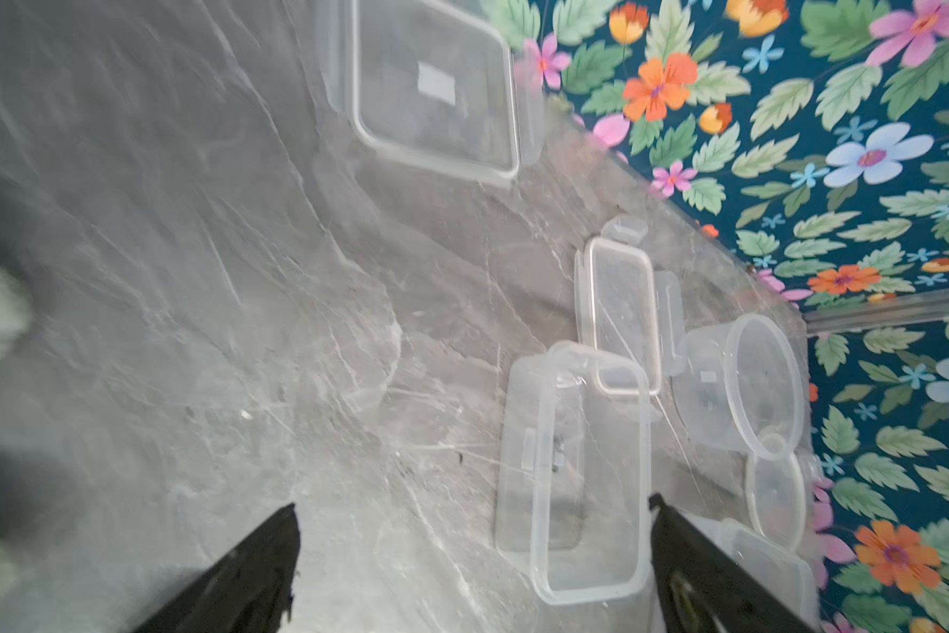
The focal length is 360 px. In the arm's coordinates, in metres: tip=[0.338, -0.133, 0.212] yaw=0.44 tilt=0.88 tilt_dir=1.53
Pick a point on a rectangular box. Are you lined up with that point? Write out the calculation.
Rectangular box: pixel (573, 475)
Where the gripper would land if lowered vertically: (350, 468)
Offset right in the picture ~ 0.212 m
Offset up in the picture ~ -0.016 m
Picture right, in the arm's axes = (cos(yaw), sin(yaw)) = (cos(0.44), sin(0.44)) = (0.905, 0.426)
Picture up, in the arm's axes = (-sin(yaw), cos(yaw)) = (-0.426, 0.905)
Move = offset right * picture right + offset up * picture up = 0.212 * (0.905, 0.426) + (-0.016) * (-0.426, 0.905) = (0.199, 0.076) m
Target = tip + move = (0.338, -0.133) + (0.199, 0.076) = (0.537, -0.057) m
Distance to move = sqrt(0.199**2 + 0.076**2) = 0.213 m
Lined up (within 0.02 m)? 0.213 >= 0.02, so no
